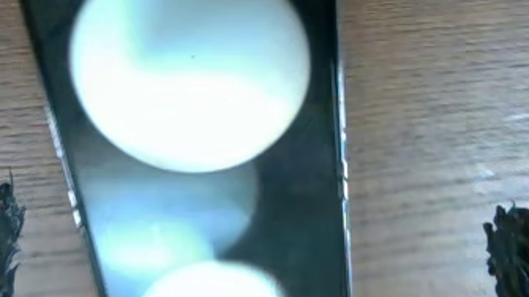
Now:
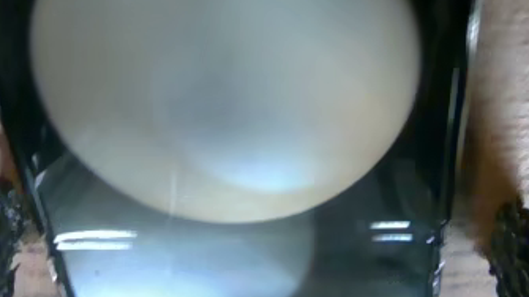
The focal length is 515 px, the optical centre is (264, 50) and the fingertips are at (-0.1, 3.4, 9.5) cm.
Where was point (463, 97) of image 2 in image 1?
[338, 72]
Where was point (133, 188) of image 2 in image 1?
[135, 150]
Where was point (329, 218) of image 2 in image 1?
[269, 170]
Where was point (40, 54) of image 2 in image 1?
[77, 58]
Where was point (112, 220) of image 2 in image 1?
[121, 175]
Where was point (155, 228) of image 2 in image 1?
[150, 179]
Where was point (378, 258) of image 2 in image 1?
[302, 196]
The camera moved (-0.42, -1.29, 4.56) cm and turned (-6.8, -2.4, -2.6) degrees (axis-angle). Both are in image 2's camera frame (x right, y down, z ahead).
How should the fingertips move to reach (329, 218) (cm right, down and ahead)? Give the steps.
In image 1: (269, 170)
Lens distortion: small
Corrected for the turn = (269, 170) rotated by (6.8, 2.4, 2.6) degrees = (286, 108)
Shift in y = 108 - 218 = -110 px
Pixels from centre = 108 - 50 = 58 px
Depth = (focal length * move down - pixels from centre * move ahead) / shift = (515 * (-1.29) - 58 * 4.56) / (-110) = (-664.35 - 264.48) / (-110) = -928.83 / (-110) = 8.4 cm
Right of the camera = (x - centre x) * depth / focal length = (329 - 264) * 8.4 / 515 = 1.1 cm
Down from the camera = (y - centre y) * depth / focal length = (218 - 50) * 8.4 / 515 = 2.7 cm
Offset = (right, down, depth) - fingertips = (1.1, 2.7, 8.4) - (-0.1, 3.4, 9.5) = (1.2, -0.7, -1.1) cm
If I closed now, would that point be between the fingertips? maybe
